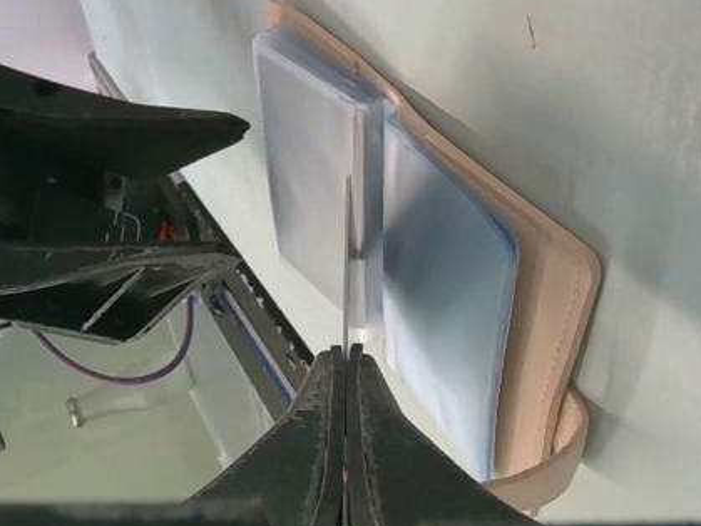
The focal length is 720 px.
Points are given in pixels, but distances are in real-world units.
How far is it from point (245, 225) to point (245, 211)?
1.5 cm

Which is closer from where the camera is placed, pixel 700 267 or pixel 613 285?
pixel 700 267

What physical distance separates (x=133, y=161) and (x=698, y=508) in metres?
0.259

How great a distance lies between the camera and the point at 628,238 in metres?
0.136

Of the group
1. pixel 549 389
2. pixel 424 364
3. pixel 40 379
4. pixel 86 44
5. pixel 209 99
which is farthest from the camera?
pixel 40 379

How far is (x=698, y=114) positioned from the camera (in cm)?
11.2

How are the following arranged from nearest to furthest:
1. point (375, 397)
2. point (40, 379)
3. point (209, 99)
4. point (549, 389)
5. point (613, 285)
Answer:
point (375, 397)
point (613, 285)
point (549, 389)
point (209, 99)
point (40, 379)

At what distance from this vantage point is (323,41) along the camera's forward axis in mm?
221

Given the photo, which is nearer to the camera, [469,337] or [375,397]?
[375,397]

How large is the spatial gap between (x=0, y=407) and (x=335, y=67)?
98.5 centimetres

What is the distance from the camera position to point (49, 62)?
2.734 ft

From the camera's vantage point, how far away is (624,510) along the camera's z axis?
0.165 meters

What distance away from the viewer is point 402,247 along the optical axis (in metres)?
0.201

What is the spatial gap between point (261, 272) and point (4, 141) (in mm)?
164

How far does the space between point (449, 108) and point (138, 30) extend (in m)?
0.410

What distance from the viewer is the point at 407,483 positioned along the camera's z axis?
80 mm

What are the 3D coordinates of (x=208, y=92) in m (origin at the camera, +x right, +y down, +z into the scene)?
(-0.077, -0.092, 0.393)

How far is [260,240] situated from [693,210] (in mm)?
302

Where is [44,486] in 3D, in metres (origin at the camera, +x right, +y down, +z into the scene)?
(-0.493, 0.360, 1.150)

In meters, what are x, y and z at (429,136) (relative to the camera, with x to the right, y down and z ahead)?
(0.020, -0.032, 0.183)

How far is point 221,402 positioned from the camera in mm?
817

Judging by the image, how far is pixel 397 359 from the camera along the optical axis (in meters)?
0.228

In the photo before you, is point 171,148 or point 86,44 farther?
point 86,44
